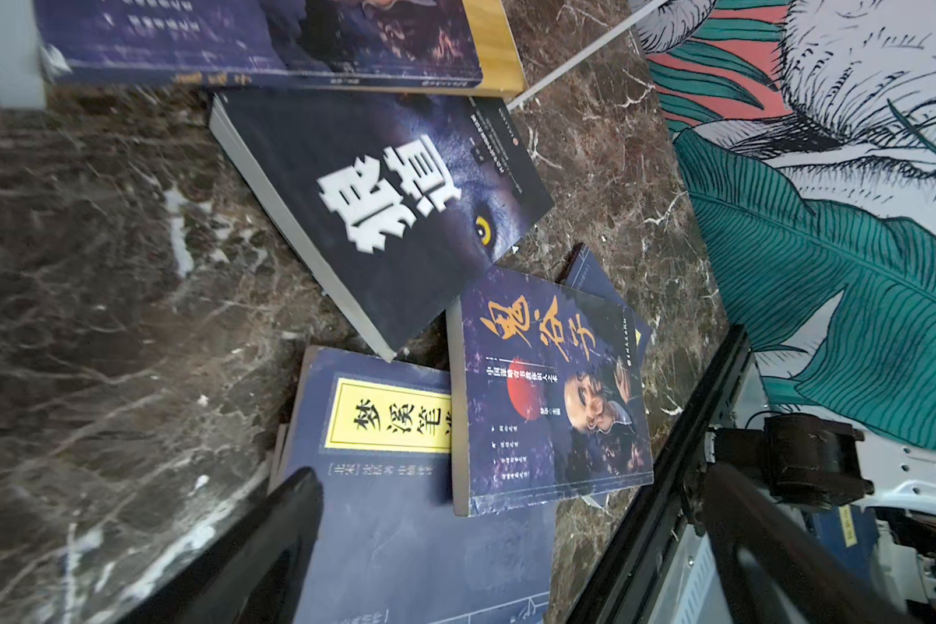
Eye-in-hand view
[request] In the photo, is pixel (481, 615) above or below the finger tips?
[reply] Below.
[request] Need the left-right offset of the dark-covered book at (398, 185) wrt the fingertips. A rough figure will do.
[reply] 67 millimetres left.
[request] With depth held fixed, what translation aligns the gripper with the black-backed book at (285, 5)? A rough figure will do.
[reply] 103 millimetres left and 106 millimetres up.
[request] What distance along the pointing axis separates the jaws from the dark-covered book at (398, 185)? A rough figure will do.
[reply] 182 millimetres.
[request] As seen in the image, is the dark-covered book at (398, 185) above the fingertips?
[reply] Yes.
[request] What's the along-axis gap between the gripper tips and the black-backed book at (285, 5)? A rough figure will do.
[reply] 157 millimetres.
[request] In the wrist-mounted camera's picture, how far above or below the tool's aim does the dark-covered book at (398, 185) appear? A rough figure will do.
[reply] 17 millimetres up.
